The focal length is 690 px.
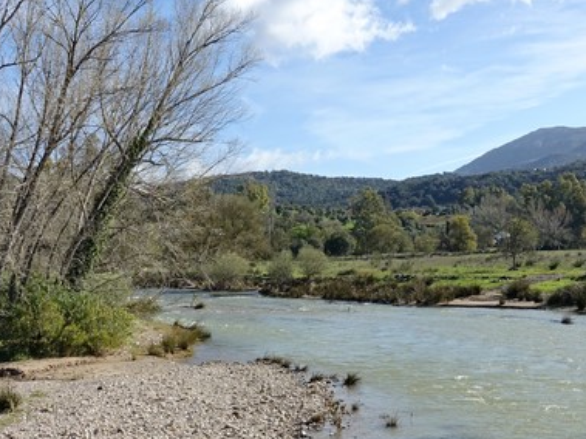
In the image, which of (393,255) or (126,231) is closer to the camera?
(126,231)

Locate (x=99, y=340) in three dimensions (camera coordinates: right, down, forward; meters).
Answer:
(-5.98, 3.82, 21.71)

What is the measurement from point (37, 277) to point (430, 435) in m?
15.2

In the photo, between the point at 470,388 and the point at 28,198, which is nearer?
the point at 470,388

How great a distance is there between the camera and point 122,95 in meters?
24.6

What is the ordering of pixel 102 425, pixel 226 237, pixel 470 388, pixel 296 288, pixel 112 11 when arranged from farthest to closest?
1. pixel 226 237
2. pixel 296 288
3. pixel 112 11
4. pixel 470 388
5. pixel 102 425

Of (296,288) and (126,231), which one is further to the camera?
(296,288)

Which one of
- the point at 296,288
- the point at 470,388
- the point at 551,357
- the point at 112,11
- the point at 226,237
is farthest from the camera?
the point at 226,237

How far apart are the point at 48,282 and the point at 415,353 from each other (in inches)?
475

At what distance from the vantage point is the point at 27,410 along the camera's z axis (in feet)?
44.0

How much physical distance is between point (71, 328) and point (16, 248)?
4533mm

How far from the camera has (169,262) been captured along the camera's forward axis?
26.6 metres

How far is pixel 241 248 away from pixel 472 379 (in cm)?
5721

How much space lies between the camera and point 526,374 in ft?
58.0

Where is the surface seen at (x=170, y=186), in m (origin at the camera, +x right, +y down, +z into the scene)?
(-4.39, -1.14, 25.73)

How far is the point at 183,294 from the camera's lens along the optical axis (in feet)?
182

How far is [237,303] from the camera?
46632 mm

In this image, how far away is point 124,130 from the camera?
81.3 feet

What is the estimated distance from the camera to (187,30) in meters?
25.5

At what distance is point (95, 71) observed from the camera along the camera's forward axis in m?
24.5

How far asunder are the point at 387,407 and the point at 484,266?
152ft

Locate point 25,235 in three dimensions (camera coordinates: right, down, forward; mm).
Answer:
(-8878, 612, 23818)

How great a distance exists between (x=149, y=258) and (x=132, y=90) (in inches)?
234
